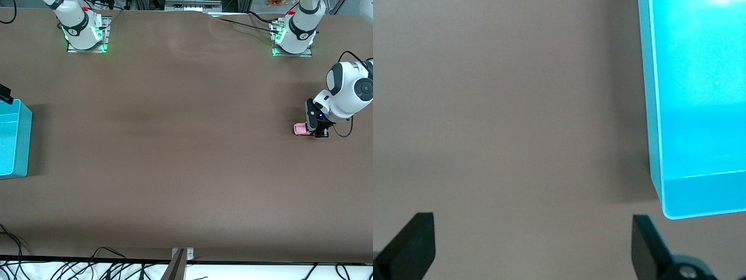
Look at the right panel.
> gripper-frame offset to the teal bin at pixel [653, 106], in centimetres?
14.4 cm to the right, 1.5 cm up, 29.7 cm forward
